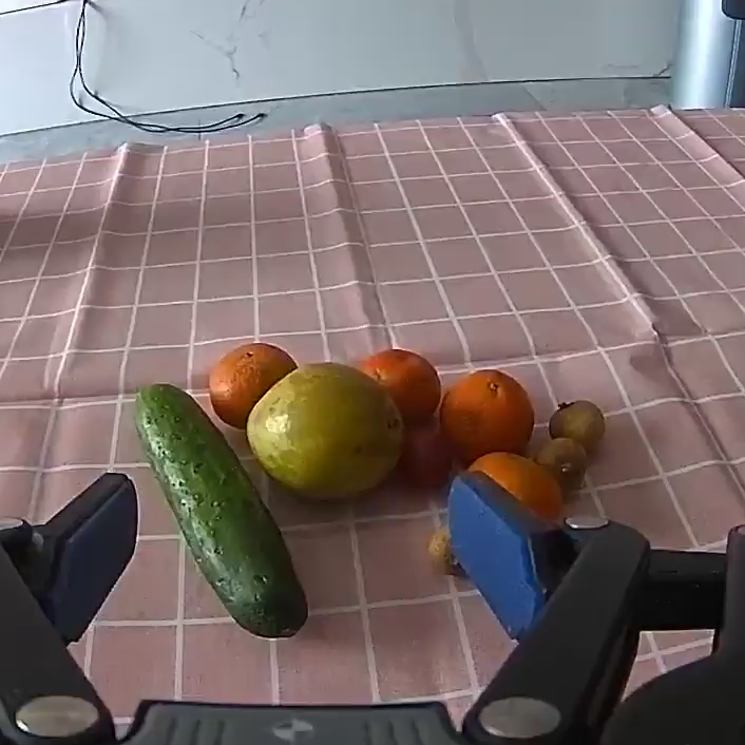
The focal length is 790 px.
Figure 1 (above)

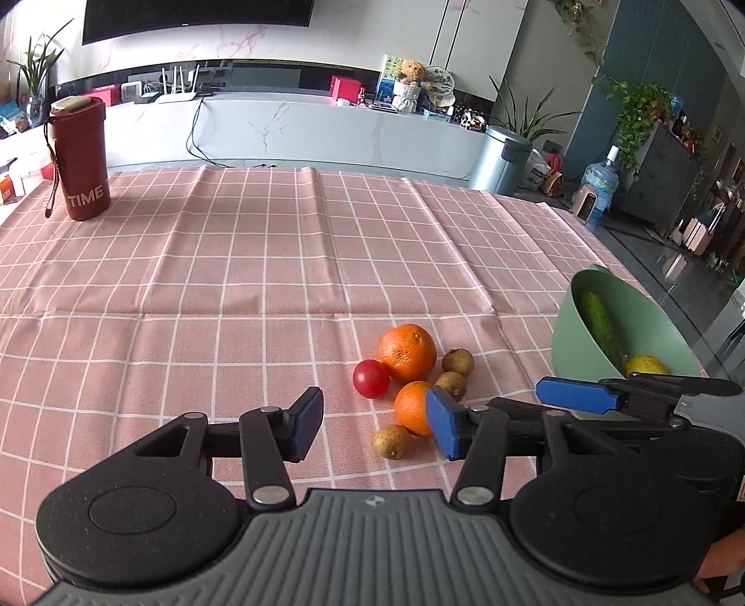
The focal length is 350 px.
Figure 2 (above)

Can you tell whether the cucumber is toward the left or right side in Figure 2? Right
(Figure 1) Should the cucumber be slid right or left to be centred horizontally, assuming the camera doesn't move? Right
